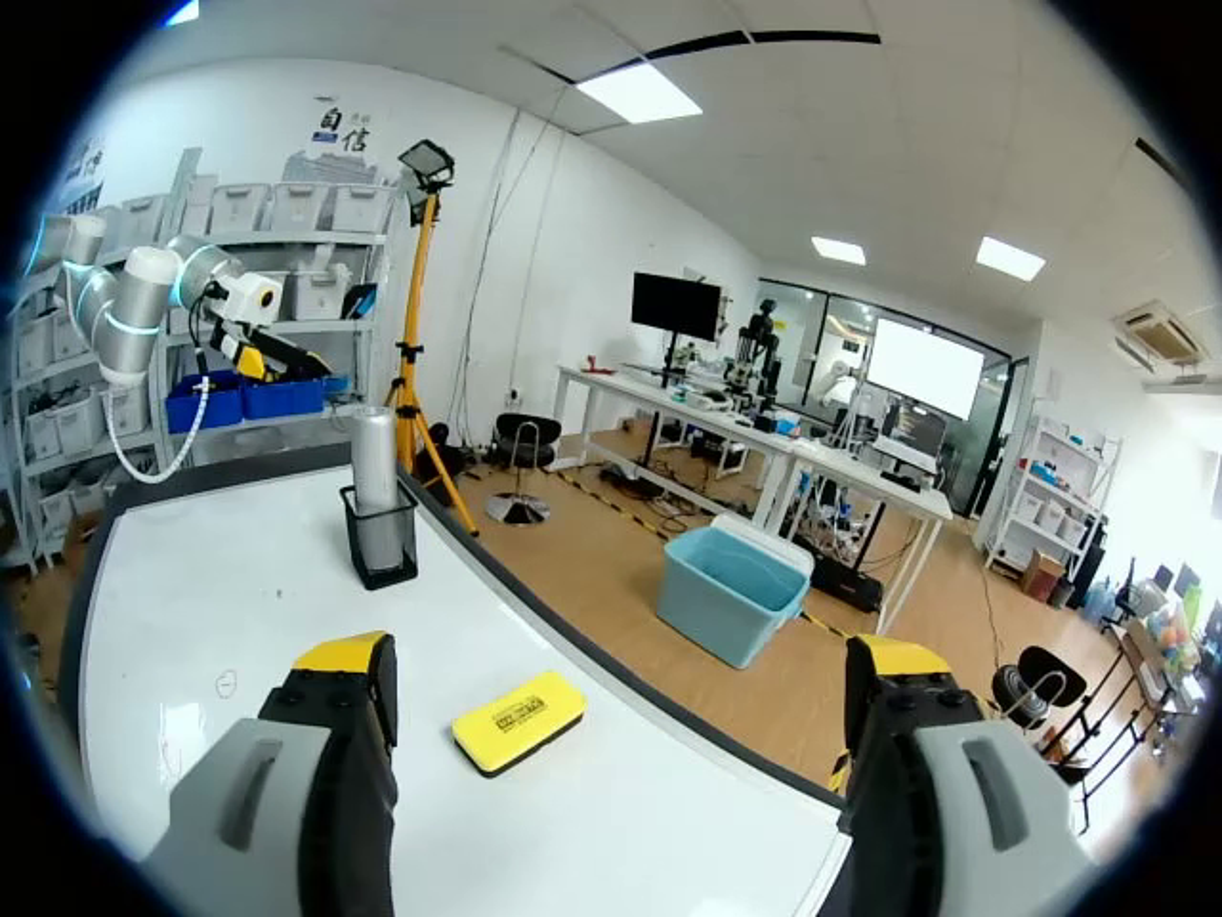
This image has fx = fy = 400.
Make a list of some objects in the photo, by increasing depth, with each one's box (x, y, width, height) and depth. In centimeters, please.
- yellow whiteboard eraser: [451, 672, 135, 106], 24.0 cm
- black wire mesh holder: [340, 481, 78, 109], 38.2 cm
- white storage bin: [332, 185, 59, 48], 128.3 cm
- white table: [768, 439, 185, 193], 128.7 cm
- white storage bin: [290, 264, 61, 57], 131.2 cm
- light blue plastic bin: [657, 527, 153, 142], 131.8 cm
- yellow tripod: [386, 191, 93, 344], 174.0 cm
- black monitor: [632, 273, 90, 67], 239.6 cm

